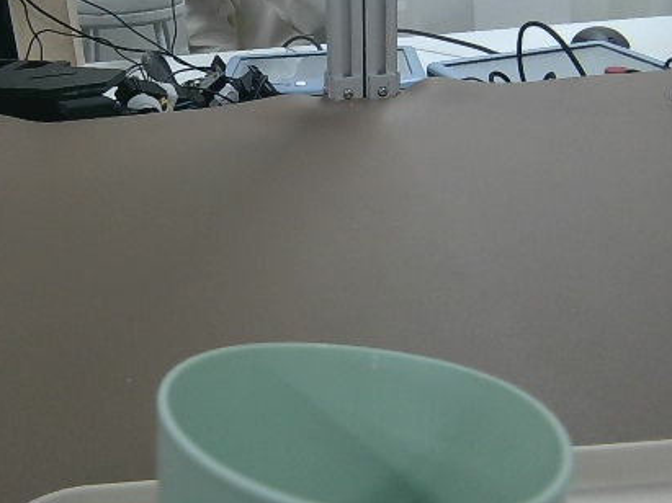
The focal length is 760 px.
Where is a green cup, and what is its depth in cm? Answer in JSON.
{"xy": [301, 449], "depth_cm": 17.0}
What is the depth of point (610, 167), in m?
0.545
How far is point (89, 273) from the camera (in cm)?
43.9
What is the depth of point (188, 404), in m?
0.156
